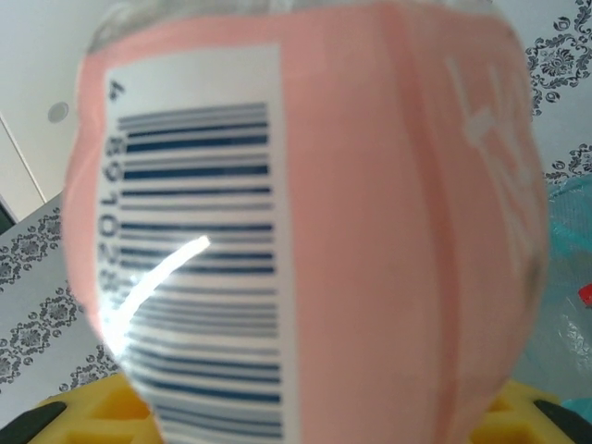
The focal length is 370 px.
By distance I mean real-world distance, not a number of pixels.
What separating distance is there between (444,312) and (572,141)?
1.729 ft

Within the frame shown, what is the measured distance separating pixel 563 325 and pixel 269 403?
458mm

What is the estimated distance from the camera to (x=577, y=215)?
35.5 cm

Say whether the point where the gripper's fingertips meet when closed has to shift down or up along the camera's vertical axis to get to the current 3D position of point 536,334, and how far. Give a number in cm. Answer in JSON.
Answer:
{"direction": "down", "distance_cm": 8.5}

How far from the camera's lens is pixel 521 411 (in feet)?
0.20

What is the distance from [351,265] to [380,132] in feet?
0.07

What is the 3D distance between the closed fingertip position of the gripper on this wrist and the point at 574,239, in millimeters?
397

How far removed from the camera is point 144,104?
5.6 cm

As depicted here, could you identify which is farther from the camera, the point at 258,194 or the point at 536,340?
the point at 536,340

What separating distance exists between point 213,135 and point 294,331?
31 mm

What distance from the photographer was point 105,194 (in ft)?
0.19

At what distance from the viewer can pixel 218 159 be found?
0.05 meters

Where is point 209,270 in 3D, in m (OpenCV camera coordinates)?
(-0.013, 0.007, 0.054)

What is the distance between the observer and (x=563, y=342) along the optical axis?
0.39 metres

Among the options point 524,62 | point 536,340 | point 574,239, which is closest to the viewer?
point 574,239

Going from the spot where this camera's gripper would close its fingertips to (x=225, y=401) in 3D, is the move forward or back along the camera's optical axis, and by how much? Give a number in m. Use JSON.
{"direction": "back", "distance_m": 0.038}

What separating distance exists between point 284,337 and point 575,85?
1.692 ft

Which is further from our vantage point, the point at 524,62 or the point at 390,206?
the point at 524,62

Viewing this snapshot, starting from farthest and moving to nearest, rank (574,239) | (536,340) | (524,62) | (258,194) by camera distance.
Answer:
(524,62)
(536,340)
(574,239)
(258,194)

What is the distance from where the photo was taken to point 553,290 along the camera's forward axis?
0.40 meters

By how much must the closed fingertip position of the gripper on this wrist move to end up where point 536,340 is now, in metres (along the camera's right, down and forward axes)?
(0.265, 0.092, 0.304)

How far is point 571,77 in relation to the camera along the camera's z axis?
41.0cm

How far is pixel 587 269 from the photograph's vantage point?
1.229ft

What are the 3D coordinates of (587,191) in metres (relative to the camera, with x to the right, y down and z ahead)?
(0.275, -0.033, 0.339)

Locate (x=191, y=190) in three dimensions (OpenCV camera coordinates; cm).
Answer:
(-1.6, -0.5, 5.4)

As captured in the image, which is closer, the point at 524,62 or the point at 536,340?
the point at 536,340

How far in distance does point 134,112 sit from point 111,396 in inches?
2.02
